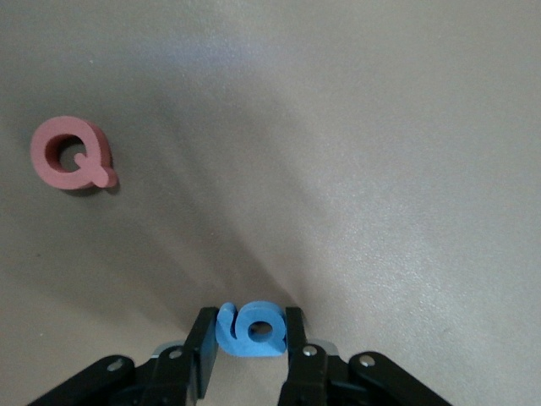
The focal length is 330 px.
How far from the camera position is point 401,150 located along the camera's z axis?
0.150 metres

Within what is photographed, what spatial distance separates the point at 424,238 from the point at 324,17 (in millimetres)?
111

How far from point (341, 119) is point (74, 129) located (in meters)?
0.120

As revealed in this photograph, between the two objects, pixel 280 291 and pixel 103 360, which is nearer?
pixel 103 360

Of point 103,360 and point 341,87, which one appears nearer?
point 103,360

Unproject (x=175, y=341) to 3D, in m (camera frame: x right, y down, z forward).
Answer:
(-0.047, 0.067, 0.158)

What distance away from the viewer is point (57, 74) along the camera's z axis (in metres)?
0.150

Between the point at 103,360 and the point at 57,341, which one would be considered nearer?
the point at 103,360

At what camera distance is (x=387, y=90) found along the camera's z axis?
0.148 m

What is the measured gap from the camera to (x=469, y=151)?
15.0cm

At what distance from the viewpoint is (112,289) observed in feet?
0.514

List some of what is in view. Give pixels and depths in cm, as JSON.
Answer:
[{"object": "small blue letter", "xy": [250, 330], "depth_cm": 15.2}]

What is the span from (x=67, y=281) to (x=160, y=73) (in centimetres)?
10.9

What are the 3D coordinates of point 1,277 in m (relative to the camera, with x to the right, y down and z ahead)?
(-0.132, 0.035, 0.157)

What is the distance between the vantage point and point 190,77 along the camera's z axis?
0.490 feet

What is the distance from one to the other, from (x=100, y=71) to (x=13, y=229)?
86 mm

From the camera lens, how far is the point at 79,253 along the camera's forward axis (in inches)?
6.13

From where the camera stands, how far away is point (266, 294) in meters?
0.156
